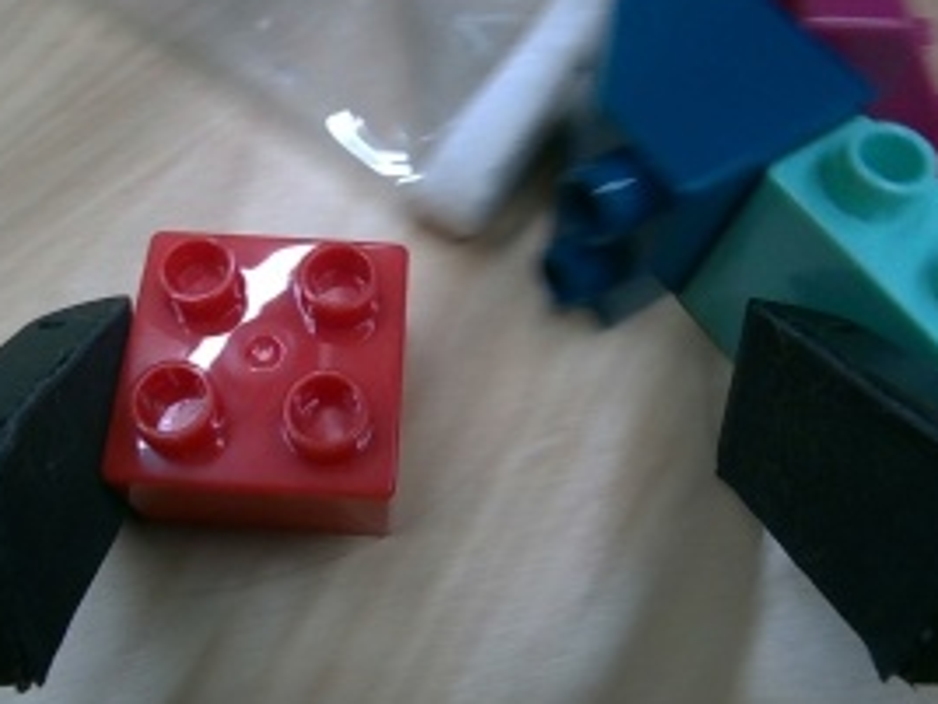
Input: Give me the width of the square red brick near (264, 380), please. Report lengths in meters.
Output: About 0.031 meters.
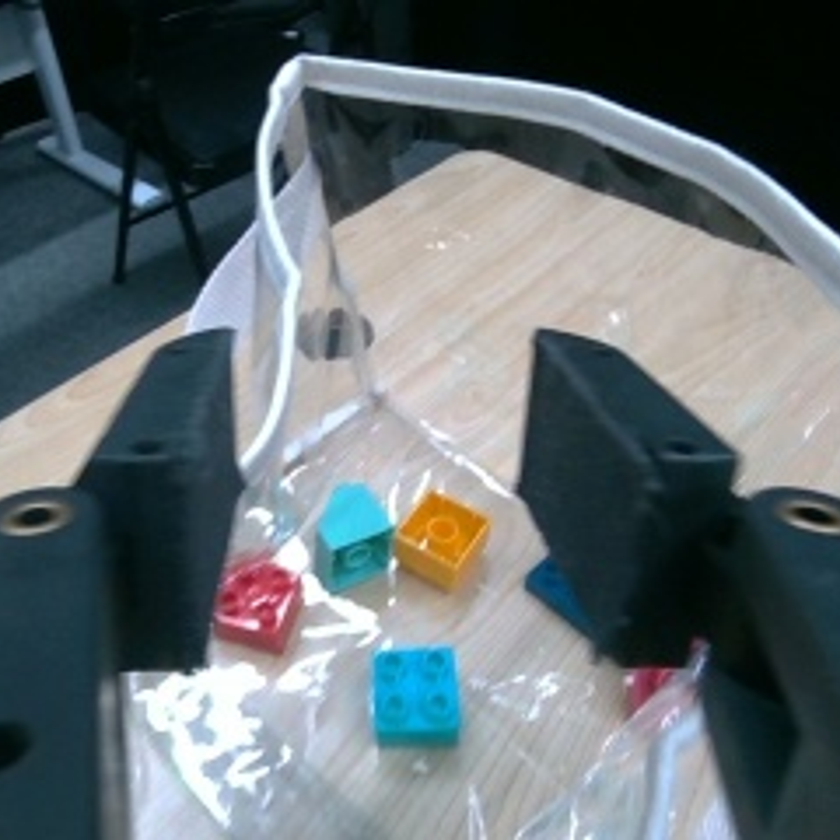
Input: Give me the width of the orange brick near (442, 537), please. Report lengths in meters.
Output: About 0.034 meters.
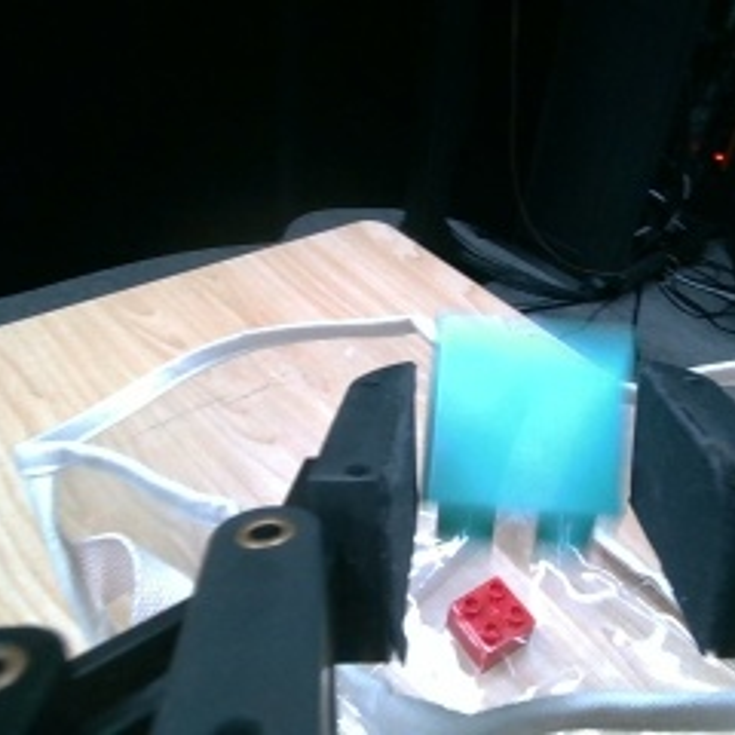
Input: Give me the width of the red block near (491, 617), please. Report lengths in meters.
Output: About 0.039 meters.
